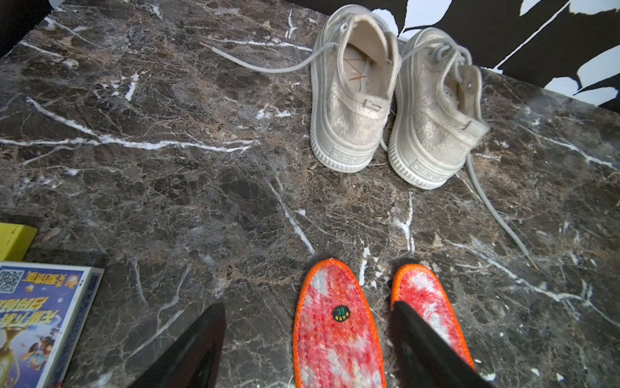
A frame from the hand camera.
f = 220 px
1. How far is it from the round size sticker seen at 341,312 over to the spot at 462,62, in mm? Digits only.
309
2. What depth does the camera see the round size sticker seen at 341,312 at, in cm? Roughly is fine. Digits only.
19
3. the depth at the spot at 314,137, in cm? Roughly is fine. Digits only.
25
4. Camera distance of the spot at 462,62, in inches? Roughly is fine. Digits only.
11
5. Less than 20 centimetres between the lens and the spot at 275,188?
No
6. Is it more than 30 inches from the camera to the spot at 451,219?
No
